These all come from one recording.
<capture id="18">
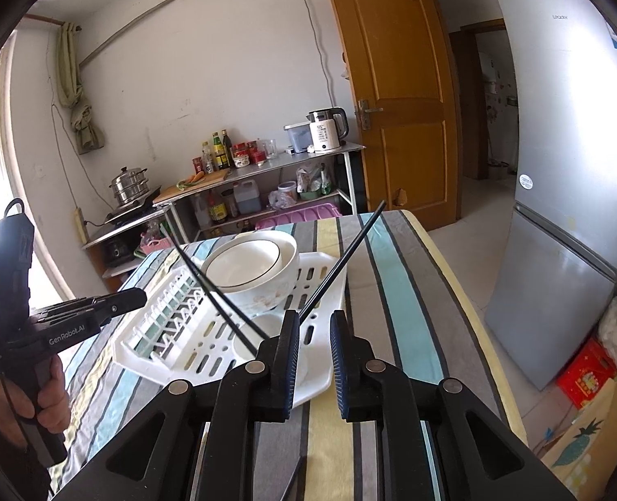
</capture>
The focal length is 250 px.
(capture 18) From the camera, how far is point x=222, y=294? ~0.26 m
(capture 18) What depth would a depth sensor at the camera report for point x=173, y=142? ~1.45 m
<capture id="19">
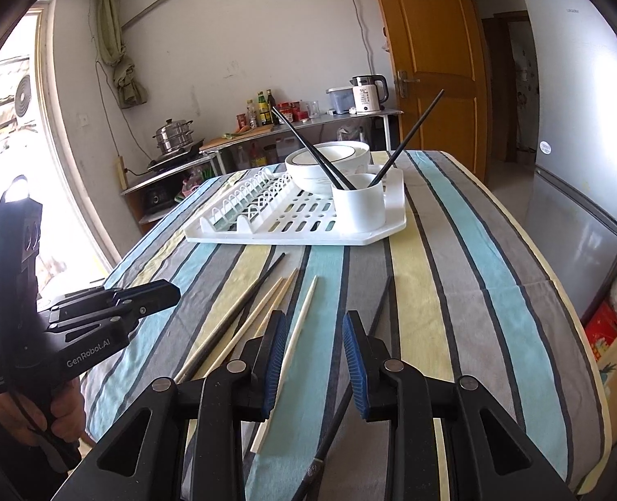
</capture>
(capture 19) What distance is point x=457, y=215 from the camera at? ~0.34 m
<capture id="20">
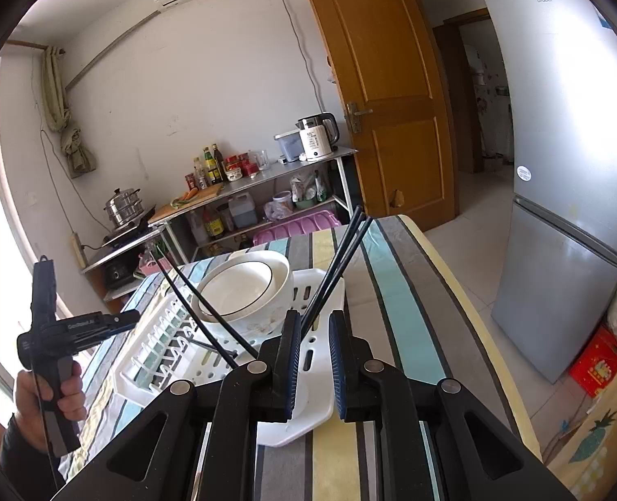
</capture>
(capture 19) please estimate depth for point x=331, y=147 ~0.48 m
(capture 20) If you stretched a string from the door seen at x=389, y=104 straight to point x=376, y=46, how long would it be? ~0.39 m
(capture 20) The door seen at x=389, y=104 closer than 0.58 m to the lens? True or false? false
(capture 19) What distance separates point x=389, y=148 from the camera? ~1.39 m
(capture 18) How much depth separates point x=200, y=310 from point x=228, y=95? ~1.01 m
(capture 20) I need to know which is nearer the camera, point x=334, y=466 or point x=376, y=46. point x=334, y=466
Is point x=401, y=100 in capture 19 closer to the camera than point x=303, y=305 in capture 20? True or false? false
